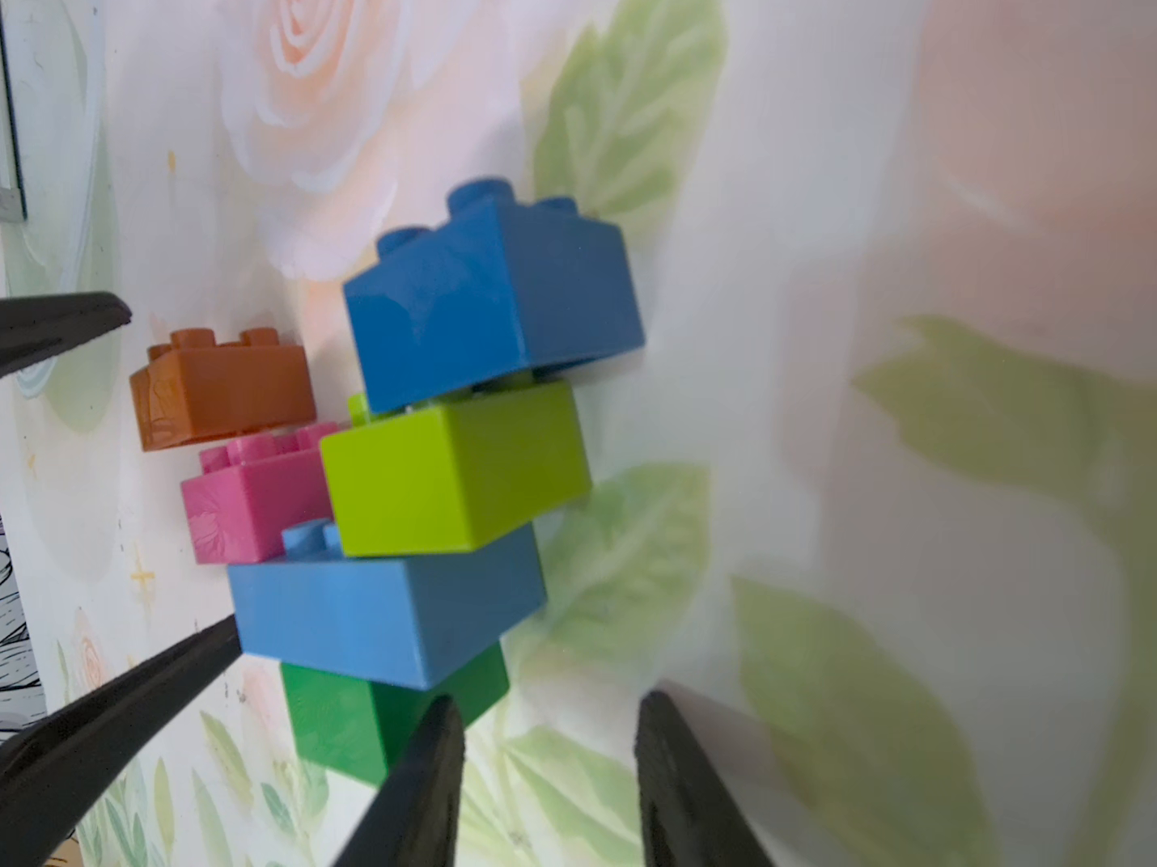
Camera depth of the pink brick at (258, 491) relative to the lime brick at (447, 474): farther.
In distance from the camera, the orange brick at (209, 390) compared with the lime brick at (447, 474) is farther.
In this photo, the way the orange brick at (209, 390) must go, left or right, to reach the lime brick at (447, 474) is right.
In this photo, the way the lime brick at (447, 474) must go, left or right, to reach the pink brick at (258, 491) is left.
